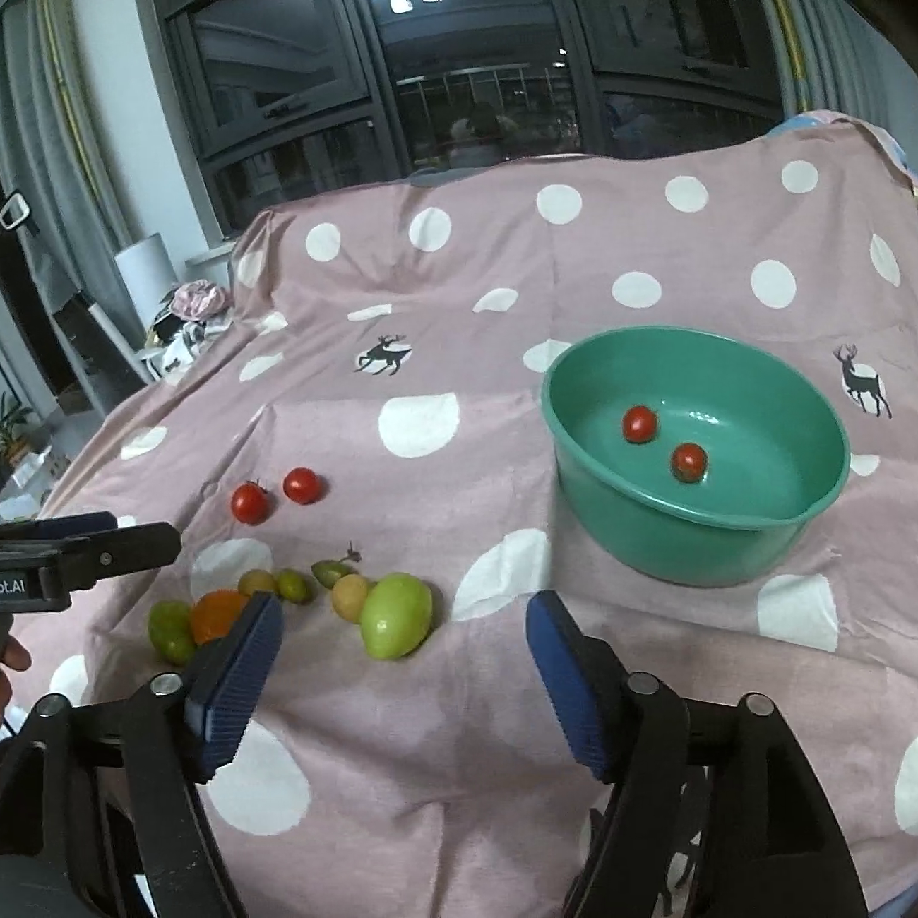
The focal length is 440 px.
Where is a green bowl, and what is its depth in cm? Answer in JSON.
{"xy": [776, 444], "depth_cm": 23.6}
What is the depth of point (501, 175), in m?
0.532
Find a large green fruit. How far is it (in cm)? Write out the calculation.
Position in the image: (395, 619)
Edge pixels: (361, 616), (431, 616)
Apparent size = 431 − 361 = 70 px
Real size ≈ 3.6 cm
Depth = focal length × real size ÷ apparent size = 440 × 3.6 ÷ 70 = 22.6 cm
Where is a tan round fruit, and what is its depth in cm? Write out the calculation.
Position in the image: (348, 594)
Edge pixels: (341, 617), (356, 573)
Apparent size = √((356 − 341)² + (617 − 573)²) = 46 px
Real size ≈ 2.7 cm
Depth = focal length × real size ÷ apparent size = 440 × 2.7 ÷ 46 = 25.8 cm
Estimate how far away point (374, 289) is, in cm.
66.2
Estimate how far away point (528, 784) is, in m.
0.139
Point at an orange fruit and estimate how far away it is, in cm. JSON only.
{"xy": [215, 613], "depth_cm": 22.6}
